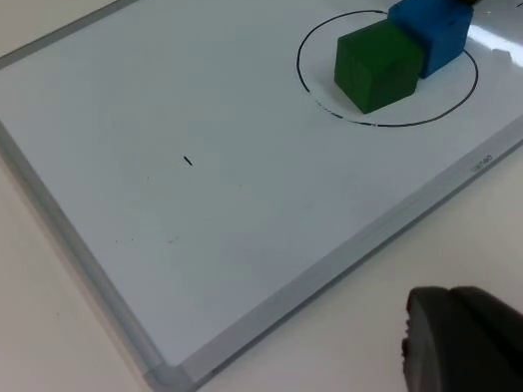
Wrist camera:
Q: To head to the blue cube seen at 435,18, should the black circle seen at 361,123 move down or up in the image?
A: Up
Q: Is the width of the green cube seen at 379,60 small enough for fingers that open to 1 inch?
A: No
